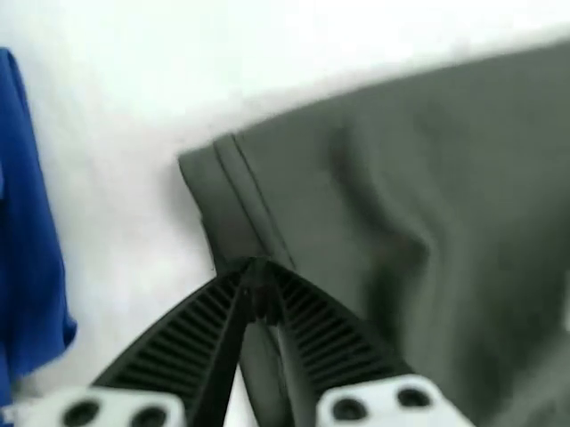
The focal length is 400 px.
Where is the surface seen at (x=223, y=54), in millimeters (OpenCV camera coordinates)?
(-20, -52, 132)

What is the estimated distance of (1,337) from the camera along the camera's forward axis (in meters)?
0.141

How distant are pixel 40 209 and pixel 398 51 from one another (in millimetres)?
129

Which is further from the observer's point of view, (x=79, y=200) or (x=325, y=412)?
(x=79, y=200)

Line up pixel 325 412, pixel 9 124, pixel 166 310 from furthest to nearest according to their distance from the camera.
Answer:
pixel 166 310 → pixel 9 124 → pixel 325 412

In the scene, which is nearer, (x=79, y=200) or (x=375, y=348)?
(x=375, y=348)

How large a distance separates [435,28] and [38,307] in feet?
0.537

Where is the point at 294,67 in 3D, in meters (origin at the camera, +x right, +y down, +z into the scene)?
(0.003, -0.048, 0.132)

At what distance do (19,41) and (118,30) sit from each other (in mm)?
34

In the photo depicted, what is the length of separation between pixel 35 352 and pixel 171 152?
8.8cm

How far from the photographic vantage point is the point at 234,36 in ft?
0.428

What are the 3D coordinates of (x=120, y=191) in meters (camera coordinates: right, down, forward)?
(-0.059, -0.007, 0.144)

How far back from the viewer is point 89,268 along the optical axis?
0.152 meters

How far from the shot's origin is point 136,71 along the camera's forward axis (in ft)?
0.437

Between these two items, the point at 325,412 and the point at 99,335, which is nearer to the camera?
the point at 325,412

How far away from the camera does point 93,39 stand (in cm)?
13.1

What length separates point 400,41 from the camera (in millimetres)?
130

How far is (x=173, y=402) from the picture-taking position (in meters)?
0.073

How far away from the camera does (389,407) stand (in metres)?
0.072

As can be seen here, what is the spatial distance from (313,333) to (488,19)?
0.368ft

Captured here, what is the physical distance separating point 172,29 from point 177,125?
0.099ft

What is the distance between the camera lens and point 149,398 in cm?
7.3

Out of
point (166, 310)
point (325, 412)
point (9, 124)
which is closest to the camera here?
point (325, 412)
